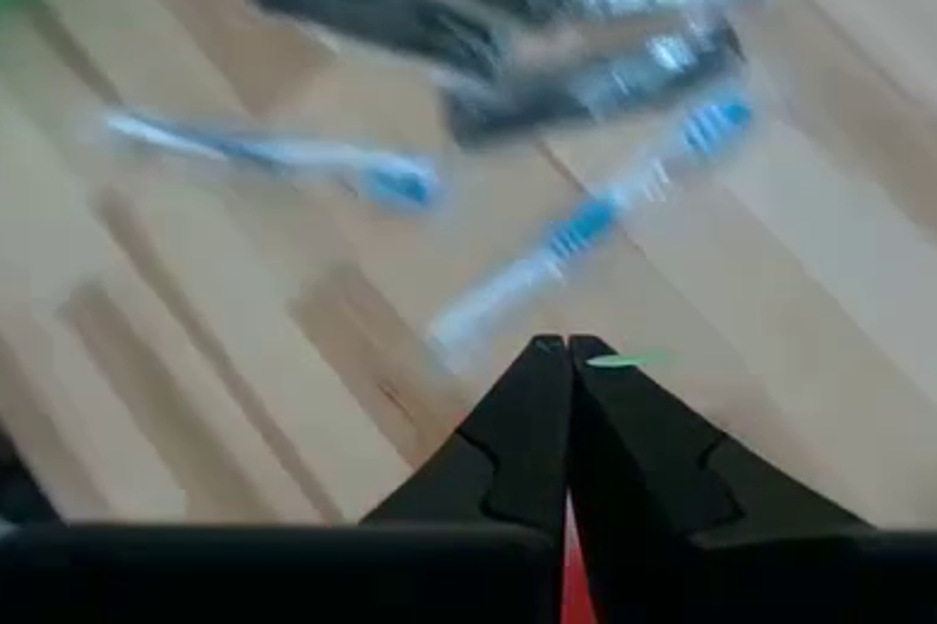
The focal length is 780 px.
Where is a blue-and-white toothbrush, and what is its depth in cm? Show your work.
Pixel: (697, 145)
Opposite edges: (437, 353), (746, 101)
Span in pixels = sqrt((746 - 437)^2 + (353 - 101)^2) = 399 px
Physical span ≈ 16.7 cm
Depth = focal length * physical span / span in pixels = 780 * 16.7 / 399 = 32.6 cm
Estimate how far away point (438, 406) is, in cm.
33.0
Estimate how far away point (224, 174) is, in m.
0.358
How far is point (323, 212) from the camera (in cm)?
34.8
